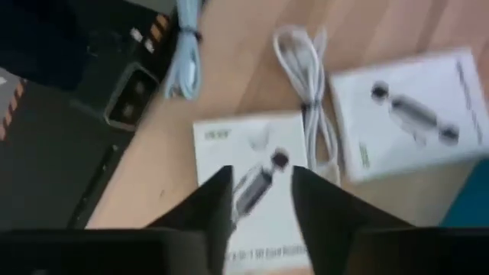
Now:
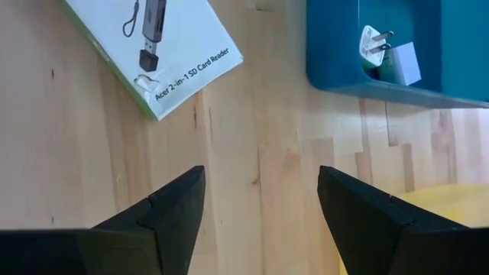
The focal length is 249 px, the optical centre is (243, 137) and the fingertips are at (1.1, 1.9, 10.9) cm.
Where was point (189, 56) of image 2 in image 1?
[265, 239]
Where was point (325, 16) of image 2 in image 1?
out of view
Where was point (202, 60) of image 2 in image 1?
[273, 246]
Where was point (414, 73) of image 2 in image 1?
out of view
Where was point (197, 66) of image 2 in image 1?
[266, 249]
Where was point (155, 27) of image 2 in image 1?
[247, 204]
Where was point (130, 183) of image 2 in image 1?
out of view
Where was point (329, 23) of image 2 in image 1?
out of view
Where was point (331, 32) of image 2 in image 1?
out of view
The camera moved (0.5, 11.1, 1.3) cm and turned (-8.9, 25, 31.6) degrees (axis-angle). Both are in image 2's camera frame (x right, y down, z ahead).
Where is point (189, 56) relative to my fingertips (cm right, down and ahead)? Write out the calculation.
In image 1: (265, 239)
Lens distortion: small
With the camera's turn undone = (265, 239) rotated by (8.9, -25, -31.6) degrees = (200, 202)
Parallax in y = 202 - 56 = 146 px
Pixels from centre = 202 - 137 = 65 px
Depth = (focal length * move down - pixels from centre * move ahead) / parallax = (249 * 11.1 - 65 * 1.3) / 146 = (2763.9 - 84.5) / 146 = 2679.4 / 146 = 18.4 cm
Right of the camera = (x - centre x) * depth / focal length = (189 - 243) * 18.4 / 249 = -4.0 cm
Down from the camera = (y - centre y) * depth / focal length = (56 - 137) * 18.4 / 249 = -6.0 cm
From the fingertips = (right, down, depth) - fingertips = (-4.0, -6.0, 18.4) - (1.1, 1.9, 10.9) = (-5.1, -7.9, 7.5) cm
Would closing now pinch that exact spot? no
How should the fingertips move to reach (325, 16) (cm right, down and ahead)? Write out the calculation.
In image 1: out of view, so can't triangulate
Estimated depth ≈ 22.0 cm
Right of the camera = (x - centre x) * depth / focal length = (325 - 243) * 22.0 / 249 = 7.2 cm
Down from the camera = (y - centre y) * depth / focal length = (16 - 137) * 22.0 / 249 = -10.7 cm
From the fingertips = (right, down, depth) - fingertips = (7.2, -10.7, 22.0) - (1.1, 1.9, 10.9) = (6.1, -12.6, 11.1) cm
Would closing now pinch that exact spot? no
